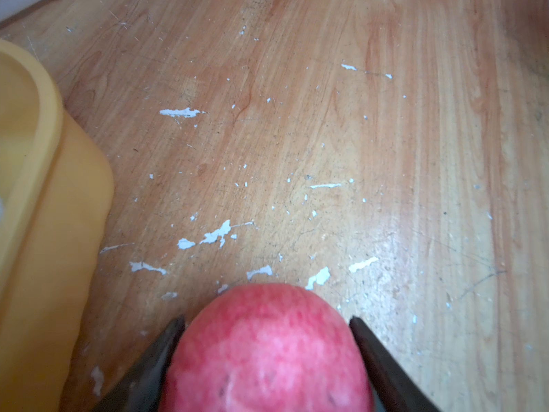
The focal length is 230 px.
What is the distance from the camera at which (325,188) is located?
155mm

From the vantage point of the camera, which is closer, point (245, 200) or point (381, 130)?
point (245, 200)

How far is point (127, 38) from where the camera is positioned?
0.185 metres

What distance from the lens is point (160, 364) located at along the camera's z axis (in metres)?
0.073

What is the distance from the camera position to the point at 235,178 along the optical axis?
15.3 cm

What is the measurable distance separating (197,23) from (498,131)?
10.18 inches

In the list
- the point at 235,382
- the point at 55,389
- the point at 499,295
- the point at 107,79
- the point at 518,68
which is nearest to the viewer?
the point at 235,382

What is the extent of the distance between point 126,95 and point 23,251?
0.133m

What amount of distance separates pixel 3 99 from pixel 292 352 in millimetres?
181

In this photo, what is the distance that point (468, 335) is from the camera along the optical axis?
0.437 feet

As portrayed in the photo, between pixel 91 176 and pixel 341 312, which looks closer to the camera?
pixel 91 176

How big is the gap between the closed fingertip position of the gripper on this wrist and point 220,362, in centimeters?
3.5

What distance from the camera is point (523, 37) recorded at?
217mm

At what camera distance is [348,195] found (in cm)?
15.5

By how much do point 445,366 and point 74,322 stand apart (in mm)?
189

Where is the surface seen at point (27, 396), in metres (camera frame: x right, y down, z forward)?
(-0.090, 0.065, 0.084)

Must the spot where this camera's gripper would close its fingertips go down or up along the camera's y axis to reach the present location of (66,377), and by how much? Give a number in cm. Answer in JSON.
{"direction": "down", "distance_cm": 2.7}

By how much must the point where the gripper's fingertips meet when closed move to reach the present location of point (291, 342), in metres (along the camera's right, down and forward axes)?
(0.007, -0.011, -0.029)

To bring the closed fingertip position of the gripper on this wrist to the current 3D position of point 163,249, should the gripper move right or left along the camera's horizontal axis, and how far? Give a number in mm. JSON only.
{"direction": "left", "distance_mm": 64}

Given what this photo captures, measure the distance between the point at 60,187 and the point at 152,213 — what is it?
2.13 inches

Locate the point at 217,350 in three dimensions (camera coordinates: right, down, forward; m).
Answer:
(-0.016, 0.038, 0.066)

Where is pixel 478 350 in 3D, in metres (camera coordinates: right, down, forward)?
(0.111, 0.074, 0.131)

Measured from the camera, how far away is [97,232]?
0.121 metres

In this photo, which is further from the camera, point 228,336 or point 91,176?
point 91,176

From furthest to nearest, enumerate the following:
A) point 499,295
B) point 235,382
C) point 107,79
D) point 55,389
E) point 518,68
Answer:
point 518,68
point 107,79
point 499,295
point 55,389
point 235,382

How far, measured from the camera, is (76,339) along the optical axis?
113 mm
